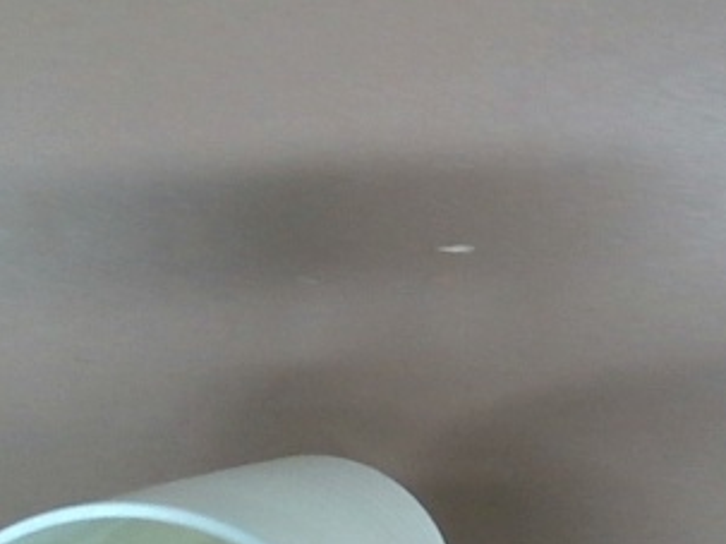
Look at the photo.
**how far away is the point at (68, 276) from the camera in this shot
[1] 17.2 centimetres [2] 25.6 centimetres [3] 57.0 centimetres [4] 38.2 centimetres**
[2]

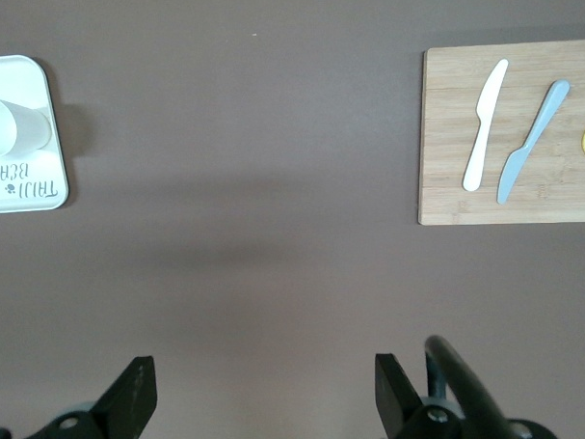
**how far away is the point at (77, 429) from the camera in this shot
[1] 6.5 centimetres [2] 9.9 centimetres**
[2]

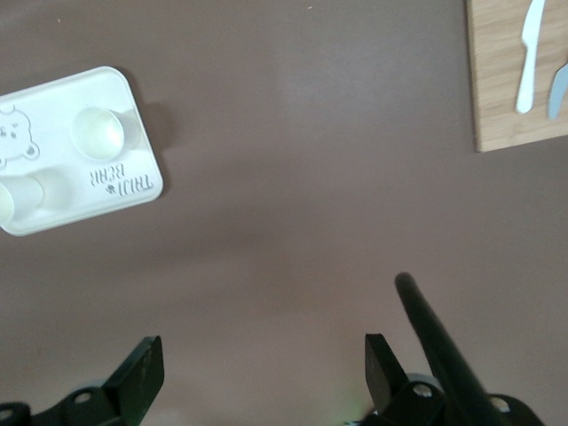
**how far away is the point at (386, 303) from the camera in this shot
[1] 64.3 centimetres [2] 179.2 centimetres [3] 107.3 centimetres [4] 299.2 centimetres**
[1]

